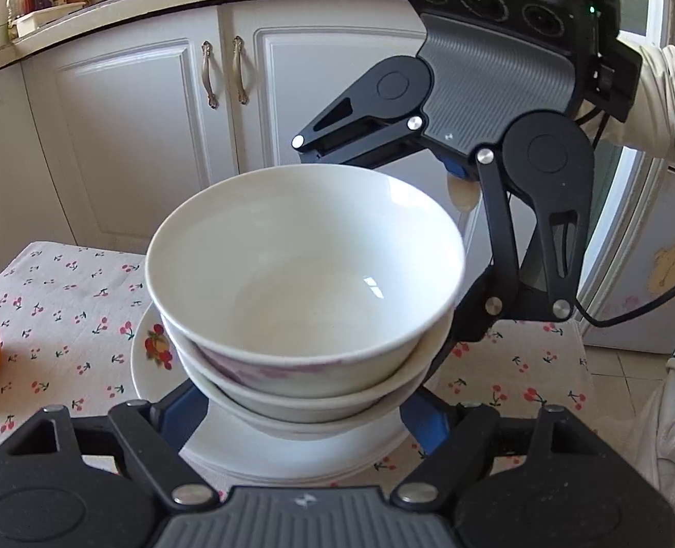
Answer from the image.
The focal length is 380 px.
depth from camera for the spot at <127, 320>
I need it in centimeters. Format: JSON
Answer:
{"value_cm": 27.7}
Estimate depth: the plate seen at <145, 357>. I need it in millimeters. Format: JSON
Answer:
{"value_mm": 199}
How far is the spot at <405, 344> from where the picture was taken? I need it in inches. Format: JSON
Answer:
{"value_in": 3.8}
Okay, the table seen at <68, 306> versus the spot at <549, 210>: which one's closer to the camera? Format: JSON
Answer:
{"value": "spot at <549, 210>"}
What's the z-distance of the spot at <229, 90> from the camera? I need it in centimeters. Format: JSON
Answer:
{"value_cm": 68.2}
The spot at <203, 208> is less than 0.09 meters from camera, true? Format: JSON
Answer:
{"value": false}
